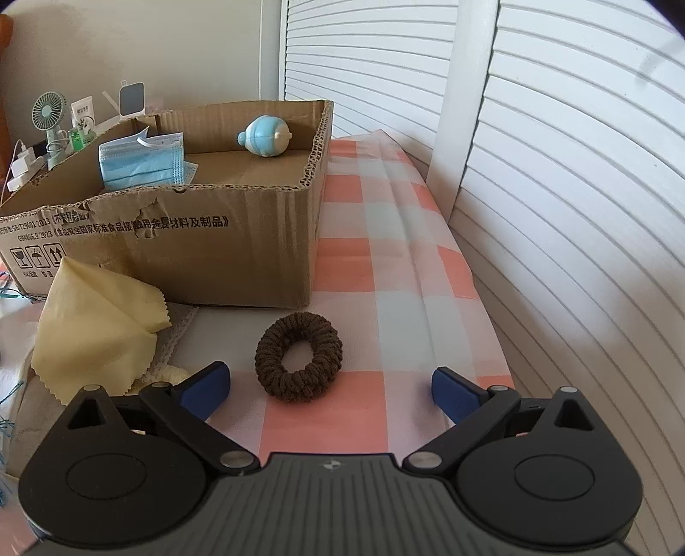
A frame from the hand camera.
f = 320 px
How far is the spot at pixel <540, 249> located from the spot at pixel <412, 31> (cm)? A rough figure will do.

33 centimetres

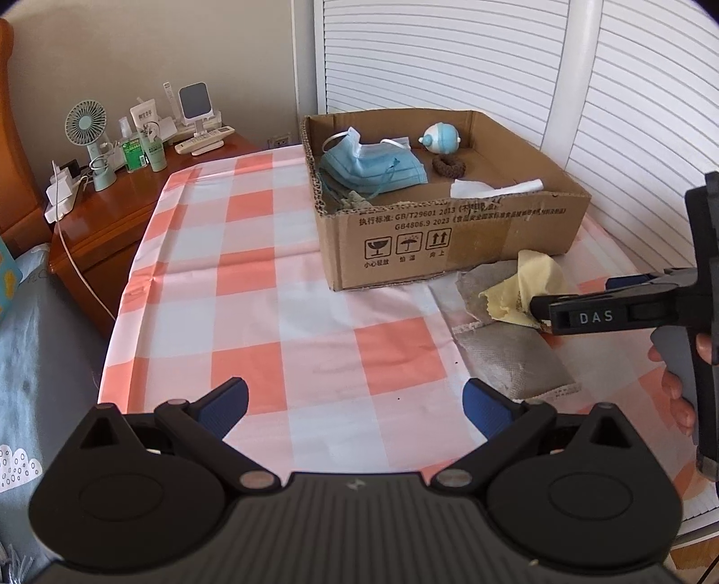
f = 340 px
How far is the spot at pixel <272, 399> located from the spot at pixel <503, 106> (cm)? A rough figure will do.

60 centimetres

